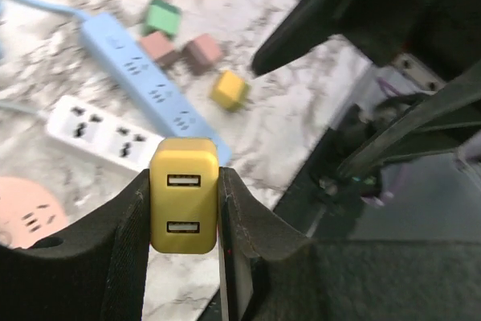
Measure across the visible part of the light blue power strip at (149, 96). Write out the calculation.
Real span ≈ 4.7 cm
Edges: (139, 106), (168, 80)
Apparent span = √((168 - 139)² + (106 - 80)²) = 39 px
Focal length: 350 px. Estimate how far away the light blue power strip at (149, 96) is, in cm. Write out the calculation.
Depth = focal length × real span / apparent span = 350 × 4.7 / 39 = 42.2 cm
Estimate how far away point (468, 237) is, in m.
0.68
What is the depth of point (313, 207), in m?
0.50
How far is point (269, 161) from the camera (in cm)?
49.3
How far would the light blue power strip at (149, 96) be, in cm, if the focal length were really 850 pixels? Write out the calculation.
Depth = focal length × real span / apparent span = 850 × 4.7 / 39 = 102.4 cm
